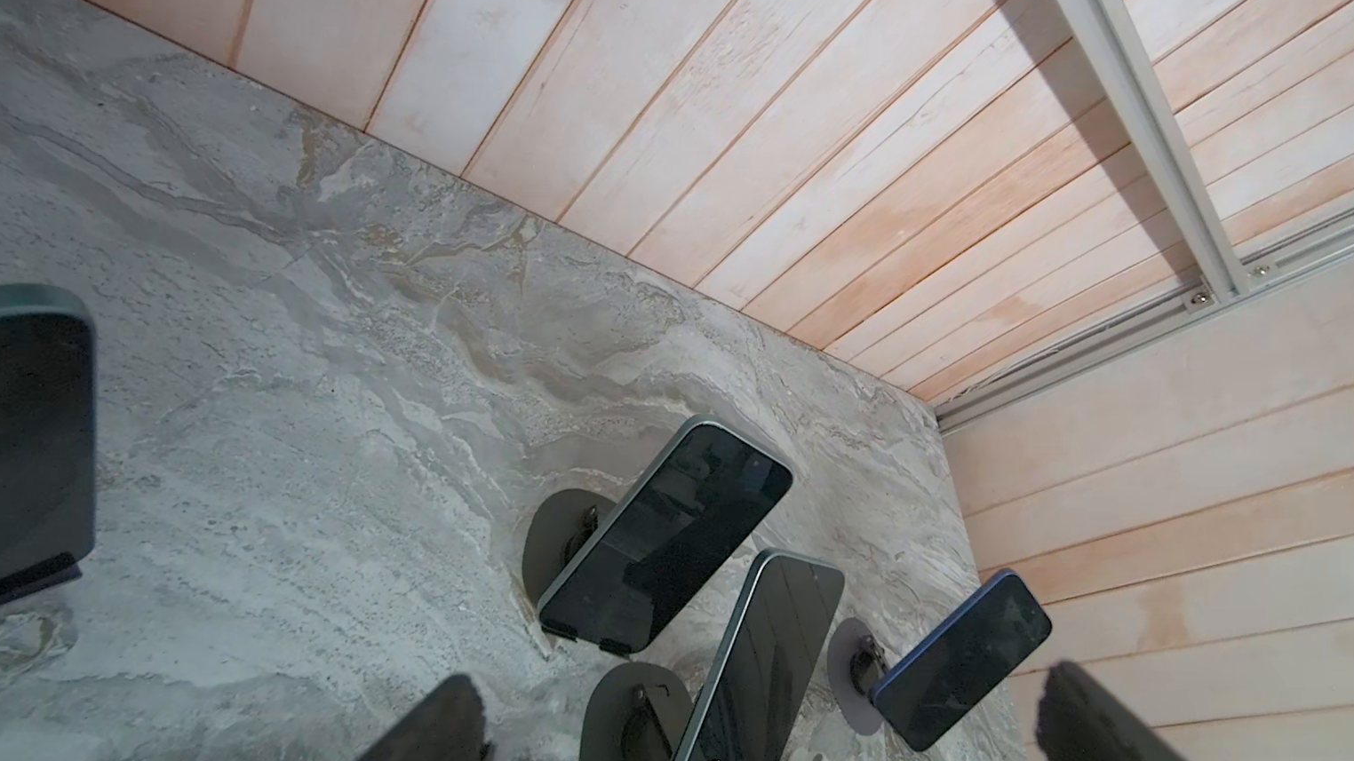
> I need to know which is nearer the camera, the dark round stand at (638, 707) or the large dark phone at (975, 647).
the dark round stand
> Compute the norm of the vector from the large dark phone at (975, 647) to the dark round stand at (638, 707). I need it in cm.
roughly 26.4 centimetres
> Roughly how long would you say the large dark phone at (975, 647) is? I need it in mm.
roughly 146 millimetres
